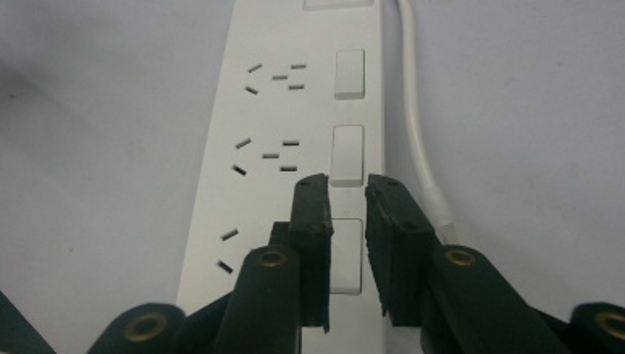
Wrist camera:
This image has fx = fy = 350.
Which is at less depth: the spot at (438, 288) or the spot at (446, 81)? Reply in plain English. Going with the spot at (438, 288).
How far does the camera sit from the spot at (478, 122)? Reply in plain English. Somewhere near 178 mm.
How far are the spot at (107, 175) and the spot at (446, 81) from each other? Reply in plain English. Estimated: 200 mm.
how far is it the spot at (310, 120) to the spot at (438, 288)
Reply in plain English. 115 mm
